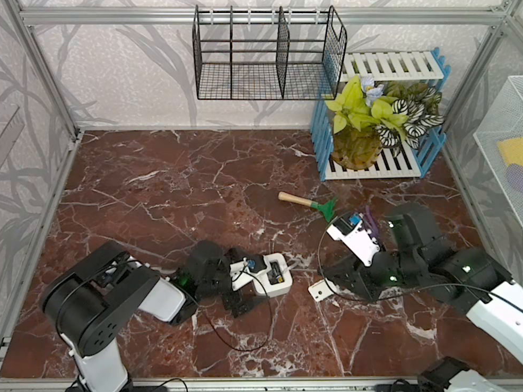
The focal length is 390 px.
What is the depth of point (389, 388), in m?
0.766
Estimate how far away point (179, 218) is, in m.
1.028
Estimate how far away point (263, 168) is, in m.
1.138
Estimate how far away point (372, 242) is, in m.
0.647
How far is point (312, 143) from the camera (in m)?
1.187
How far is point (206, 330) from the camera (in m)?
0.851
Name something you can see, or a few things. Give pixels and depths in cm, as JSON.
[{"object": "blue white slatted crate", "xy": [412, 160], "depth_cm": 112.9}, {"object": "green rake wooden handle", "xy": [328, 207], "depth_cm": 104.2}, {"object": "potted plant glass jar", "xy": [371, 119], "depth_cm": 92.1}]
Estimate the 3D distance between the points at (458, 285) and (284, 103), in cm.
80.1
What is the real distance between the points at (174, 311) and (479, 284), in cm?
46.7
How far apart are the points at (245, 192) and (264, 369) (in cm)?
44.1
